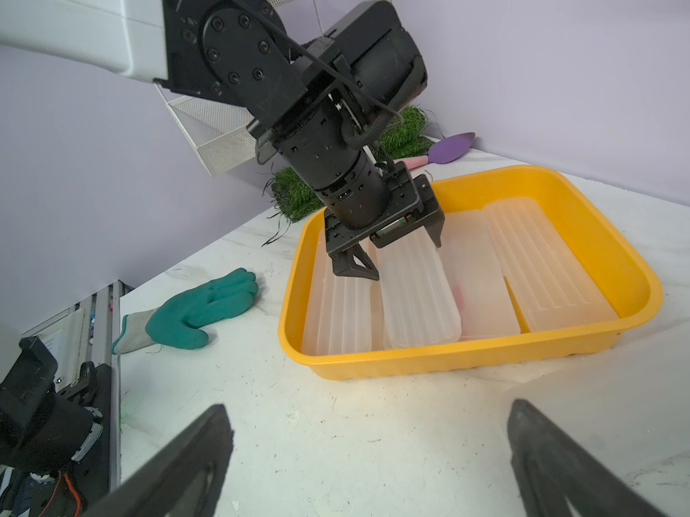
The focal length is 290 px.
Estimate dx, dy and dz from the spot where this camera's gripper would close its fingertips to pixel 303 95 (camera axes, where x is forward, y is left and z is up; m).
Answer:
(0.114, 0.037, 0.158)

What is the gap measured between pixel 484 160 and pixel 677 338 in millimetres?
393

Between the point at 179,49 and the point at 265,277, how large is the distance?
0.347m

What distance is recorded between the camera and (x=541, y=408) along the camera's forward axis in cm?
25.4

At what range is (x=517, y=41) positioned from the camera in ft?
1.480

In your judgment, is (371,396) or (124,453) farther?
(124,453)

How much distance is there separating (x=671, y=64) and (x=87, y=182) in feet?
2.840

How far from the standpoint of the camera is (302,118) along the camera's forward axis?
222 millimetres

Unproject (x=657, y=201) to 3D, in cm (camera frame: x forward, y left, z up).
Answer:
(37.0, -43.3, 7.3)

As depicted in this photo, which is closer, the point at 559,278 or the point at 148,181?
the point at 559,278

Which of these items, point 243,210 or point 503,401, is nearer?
point 503,401

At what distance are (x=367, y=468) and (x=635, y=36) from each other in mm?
564

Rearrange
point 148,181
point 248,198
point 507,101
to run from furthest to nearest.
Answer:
point 248,198
point 148,181
point 507,101

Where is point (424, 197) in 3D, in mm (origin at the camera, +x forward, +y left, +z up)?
(287, -81, 58)

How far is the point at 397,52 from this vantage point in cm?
20.4

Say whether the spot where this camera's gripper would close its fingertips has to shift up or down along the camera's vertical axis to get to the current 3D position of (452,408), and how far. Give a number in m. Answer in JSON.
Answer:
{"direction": "down", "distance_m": 0.086}

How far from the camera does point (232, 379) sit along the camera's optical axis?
0.372 m

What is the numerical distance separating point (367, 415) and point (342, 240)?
16.8 centimetres

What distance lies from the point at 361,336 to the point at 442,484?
142 mm

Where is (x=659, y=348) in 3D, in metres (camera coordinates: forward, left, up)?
(0.257, -0.299, -0.080)

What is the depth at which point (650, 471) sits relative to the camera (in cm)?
20.7

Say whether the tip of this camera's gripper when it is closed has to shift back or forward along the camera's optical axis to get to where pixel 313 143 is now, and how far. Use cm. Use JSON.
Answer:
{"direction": "forward", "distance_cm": 13.4}

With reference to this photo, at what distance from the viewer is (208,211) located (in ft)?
2.077

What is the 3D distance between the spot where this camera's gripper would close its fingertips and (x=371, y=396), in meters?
0.230

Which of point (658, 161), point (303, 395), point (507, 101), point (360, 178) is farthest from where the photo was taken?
point (507, 101)

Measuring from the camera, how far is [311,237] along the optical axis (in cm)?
42.3

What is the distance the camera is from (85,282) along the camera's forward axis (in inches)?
22.93
